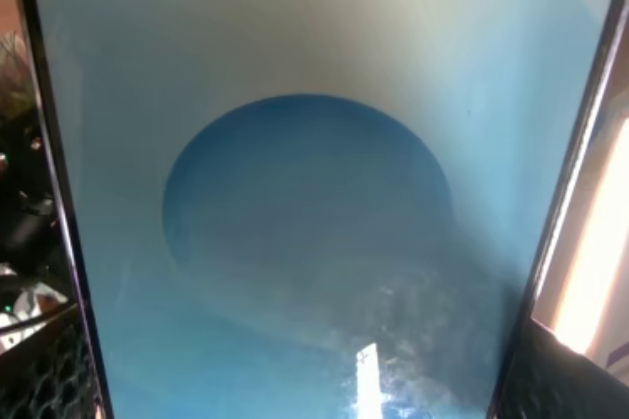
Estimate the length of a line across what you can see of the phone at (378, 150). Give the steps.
Real span ~ 7.1 cm
Opposite edges: (49, 150), (579, 150)
Apparent span = 579 - 49 = 530 px
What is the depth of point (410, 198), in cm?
7.6
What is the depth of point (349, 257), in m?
0.08
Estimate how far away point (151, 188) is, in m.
0.08
